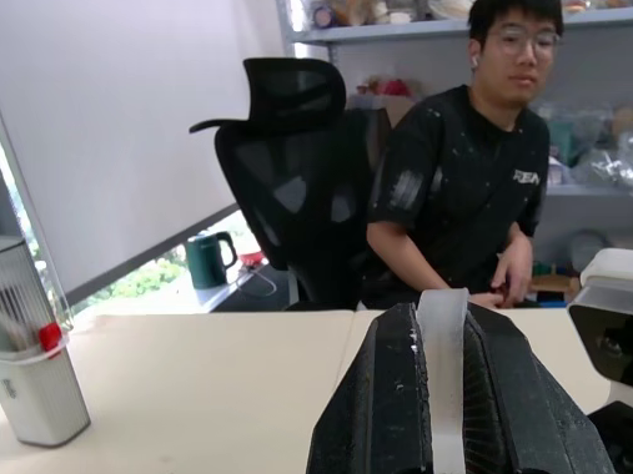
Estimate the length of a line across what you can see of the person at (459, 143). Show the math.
Physical size ≈ 35.7 cm
Edge pixels: (389, 136), (548, 153)
Apparent size = √((548 − 389)² + (153 − 136)²) = 160 px
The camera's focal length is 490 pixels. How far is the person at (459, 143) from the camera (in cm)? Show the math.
Distance from the camera = focal length × physical size / apparent size = 490 × 35.7 / 160 = 109.3 cm
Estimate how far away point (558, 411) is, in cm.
6.8
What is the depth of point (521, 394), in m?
0.068
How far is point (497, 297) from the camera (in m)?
1.062
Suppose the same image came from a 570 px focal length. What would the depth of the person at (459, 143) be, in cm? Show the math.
Distance from the camera = focal length × physical size / apparent size = 570 × 35.7 / 160 = 127.2 cm
